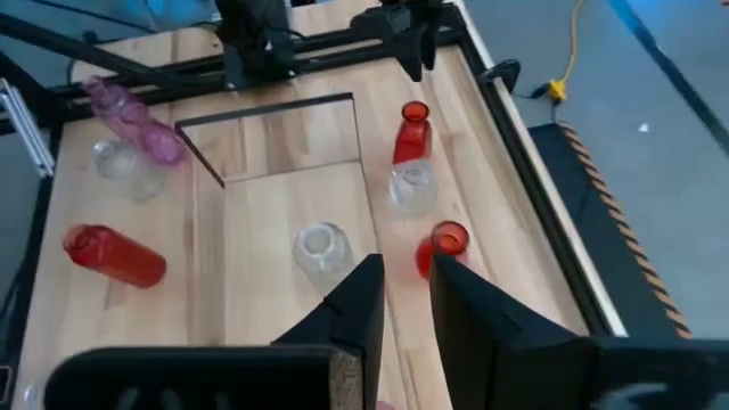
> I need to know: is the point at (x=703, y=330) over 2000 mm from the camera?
no
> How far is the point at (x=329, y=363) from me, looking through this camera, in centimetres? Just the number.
3.5
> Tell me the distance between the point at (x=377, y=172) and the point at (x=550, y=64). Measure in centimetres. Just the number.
162.7
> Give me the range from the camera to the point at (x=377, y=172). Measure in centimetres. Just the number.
57.7
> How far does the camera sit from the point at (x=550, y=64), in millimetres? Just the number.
1797
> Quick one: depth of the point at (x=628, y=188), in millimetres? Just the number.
1490
